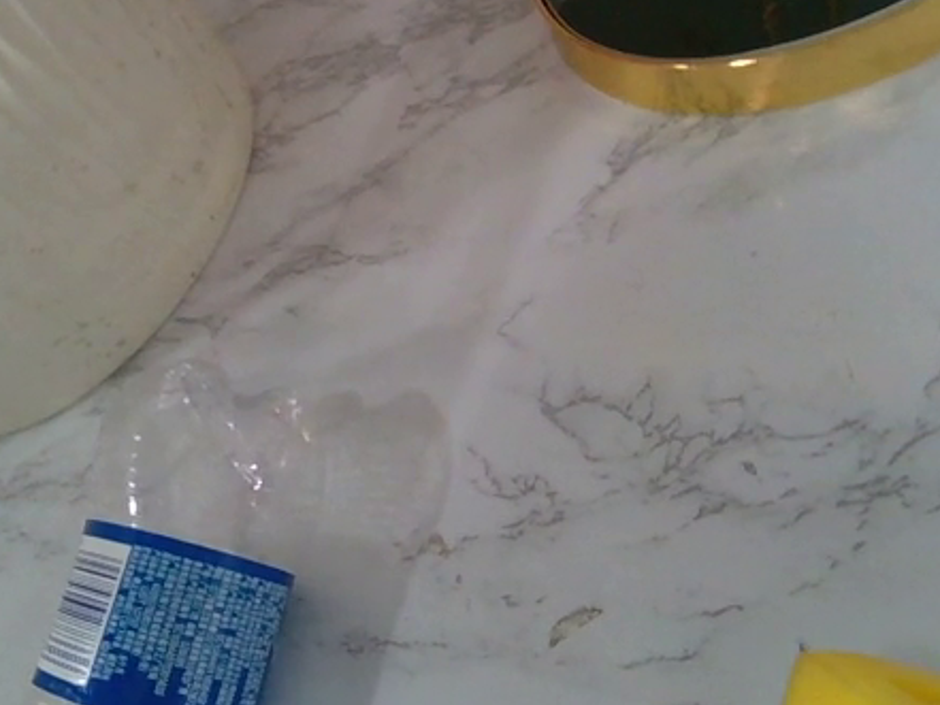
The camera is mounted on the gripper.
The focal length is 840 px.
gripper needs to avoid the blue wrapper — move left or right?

right

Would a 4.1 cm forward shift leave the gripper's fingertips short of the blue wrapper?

Yep

